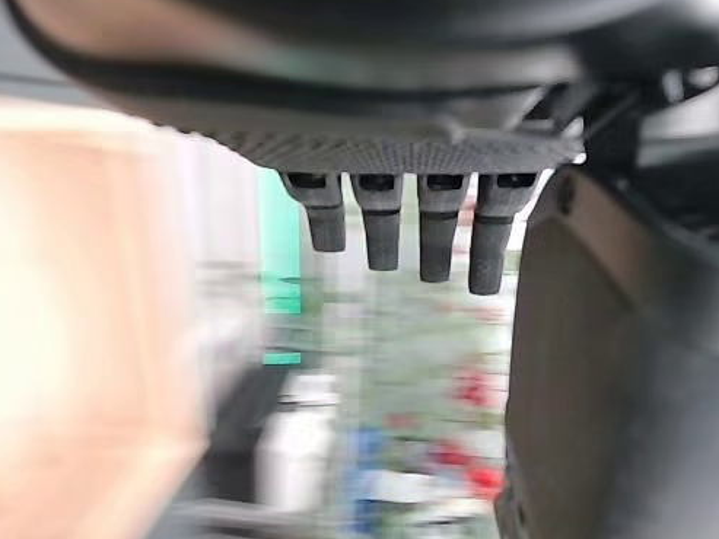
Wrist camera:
the spot at (x=546, y=235) camera range	6.7 cm
3D dist the spot at (x=546, y=235) to the spot at (x=496, y=159)	1.6 cm
shallower of the spot at (x=496, y=159) and the spot at (x=204, y=5)	the spot at (x=204, y=5)
